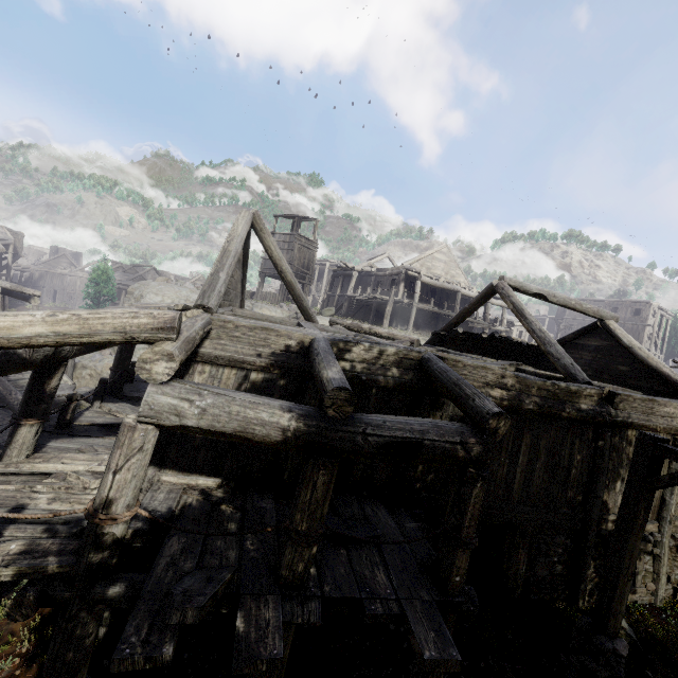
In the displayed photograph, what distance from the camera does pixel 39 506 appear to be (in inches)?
198

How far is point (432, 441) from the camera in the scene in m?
4.54

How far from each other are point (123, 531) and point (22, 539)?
1.35 m

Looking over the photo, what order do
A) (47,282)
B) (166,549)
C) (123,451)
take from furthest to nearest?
(47,282) → (166,549) → (123,451)

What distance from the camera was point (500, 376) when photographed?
7395mm

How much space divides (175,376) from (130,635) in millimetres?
3521

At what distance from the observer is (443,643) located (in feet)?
13.2

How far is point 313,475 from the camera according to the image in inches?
170

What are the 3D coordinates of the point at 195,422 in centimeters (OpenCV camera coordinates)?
(-167, 97, 394)

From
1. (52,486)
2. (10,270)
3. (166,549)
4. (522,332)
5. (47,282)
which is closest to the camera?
(166,549)

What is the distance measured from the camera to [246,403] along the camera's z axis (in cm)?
414

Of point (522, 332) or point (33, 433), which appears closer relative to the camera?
point (33, 433)

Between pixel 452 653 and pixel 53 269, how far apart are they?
230 ft

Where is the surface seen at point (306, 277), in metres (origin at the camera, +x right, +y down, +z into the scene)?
(-3.13, -6.01, 32.88)

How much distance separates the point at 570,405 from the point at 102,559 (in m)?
8.93

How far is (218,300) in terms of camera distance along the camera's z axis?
6.84 m

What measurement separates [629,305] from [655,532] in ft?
148

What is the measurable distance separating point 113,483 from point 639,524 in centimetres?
803

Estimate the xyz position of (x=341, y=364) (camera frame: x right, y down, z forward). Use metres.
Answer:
(0.05, 0.50, 6.53)

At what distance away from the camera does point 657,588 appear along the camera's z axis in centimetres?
845

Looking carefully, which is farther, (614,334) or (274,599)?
(614,334)

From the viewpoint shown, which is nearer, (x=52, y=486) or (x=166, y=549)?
(x=166, y=549)

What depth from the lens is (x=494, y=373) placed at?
24.1ft
